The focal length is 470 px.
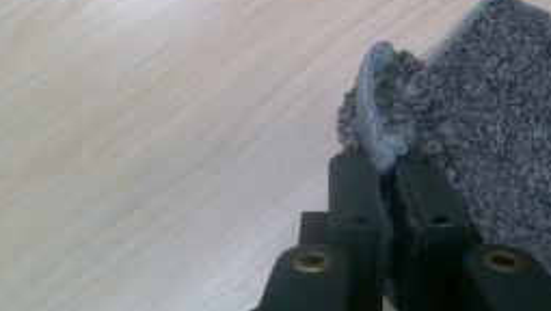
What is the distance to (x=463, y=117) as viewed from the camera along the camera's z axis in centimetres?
24.0

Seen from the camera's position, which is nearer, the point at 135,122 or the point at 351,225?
the point at 351,225

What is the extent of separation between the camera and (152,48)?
0.889 ft

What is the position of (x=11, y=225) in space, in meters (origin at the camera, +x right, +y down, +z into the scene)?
(-0.119, 0.032, 0.229)

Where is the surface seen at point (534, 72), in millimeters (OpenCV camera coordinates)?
(149, -48, 254)

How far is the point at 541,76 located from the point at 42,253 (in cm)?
27.3

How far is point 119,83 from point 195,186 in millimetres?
73

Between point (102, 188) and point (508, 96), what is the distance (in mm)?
217

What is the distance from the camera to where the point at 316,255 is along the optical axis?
7.5cm

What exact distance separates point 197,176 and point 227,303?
0.210ft

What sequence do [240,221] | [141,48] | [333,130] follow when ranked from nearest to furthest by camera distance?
1. [240,221]
2. [333,130]
3. [141,48]

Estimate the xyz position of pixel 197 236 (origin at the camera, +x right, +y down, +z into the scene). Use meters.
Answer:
(-0.036, 0.038, 0.226)

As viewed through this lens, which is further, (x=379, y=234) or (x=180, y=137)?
(x=180, y=137)

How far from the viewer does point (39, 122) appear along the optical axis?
25.2cm

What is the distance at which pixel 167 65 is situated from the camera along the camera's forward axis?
266 millimetres

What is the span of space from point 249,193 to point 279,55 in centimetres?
8.5

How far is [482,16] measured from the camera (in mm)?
276

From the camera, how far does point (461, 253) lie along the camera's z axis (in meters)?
0.076

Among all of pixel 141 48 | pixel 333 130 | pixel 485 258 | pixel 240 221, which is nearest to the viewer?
pixel 485 258

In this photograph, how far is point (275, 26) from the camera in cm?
27.8

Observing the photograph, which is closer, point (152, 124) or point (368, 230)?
point (368, 230)

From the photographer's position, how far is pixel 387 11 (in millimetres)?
284

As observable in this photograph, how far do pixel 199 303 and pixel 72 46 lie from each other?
15.8 centimetres
